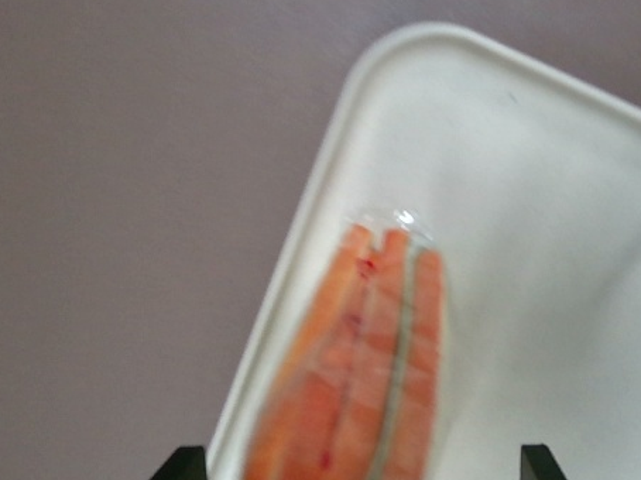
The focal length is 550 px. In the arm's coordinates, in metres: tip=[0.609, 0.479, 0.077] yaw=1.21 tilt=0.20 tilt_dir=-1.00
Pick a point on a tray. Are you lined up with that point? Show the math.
Tray: pixel (621, 291)
Going straight down, the gripper lands at: (393, 367)
Gap right in the image ~ 0.087 m
Gap up in the image ~ 0.021 m
Image right, in the arm's axes = (cos(yaw), sin(yaw)) = (cos(1.21), sin(1.21)) = (0.353, 0.936)
Image up, in the arm's axes = (-sin(yaw), cos(yaw)) = (-0.936, 0.353)
Move = gap right * image right + gap up * image up = 0.087 * (0.353, 0.936) + 0.021 * (-0.936, 0.353) = (0.011, 0.089) m
Goal = tip + move = (0.609, 0.479) + (0.011, 0.089) = (0.620, 0.568) m
Length of the move = sqrt(0.011**2 + 0.089**2) = 0.090 m
Lined up (within 0.02 m)? 0.090 >= 0.02, so no
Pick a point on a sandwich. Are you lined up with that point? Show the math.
Sandwich: pixel (359, 400)
Going straight down, the gripper lands at: (393, 367)
Gap right in the image ~ -0.011 m
Gap up in the image ~ -0.010 m
Image right, in the arm's axes = (cos(yaw), sin(yaw)) = (cos(1.21), sin(1.21)) = (0.353, 0.936)
Image up, in the arm's axes = (-sin(yaw), cos(yaw)) = (-0.936, 0.353)
Move = gap right * image right + gap up * image up = -0.011 * (0.353, 0.936) + (-0.010) * (-0.936, 0.353) = (0.005, -0.014) m
Goal = tip + move = (0.609, 0.479) + (0.005, -0.014) = (0.614, 0.465) m
Length of the move = sqrt(0.005**2 + (-0.014)**2) = 0.015 m
Lined up (within 0.02 m)? 0.015 < 0.02, so yes
